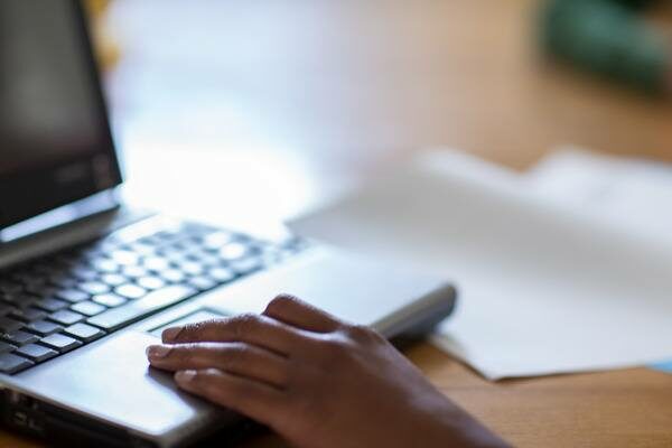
Could you estimate how far the laptop touchpad is from the camera (centimeters)? Number only.
109.3
Next, the distance between the laptop touchpad at pixel (187, 320) and the keyboard key at pixel (141, 307). Give it in centimeters. Number only.
3.0
Which of the spot at (115, 320) or the spot at (669, 305) is the shorter distance from the camera?
spot at (115, 320)
Would you say the spot at (137, 363) sits under 180cm away from the camera?
Yep.
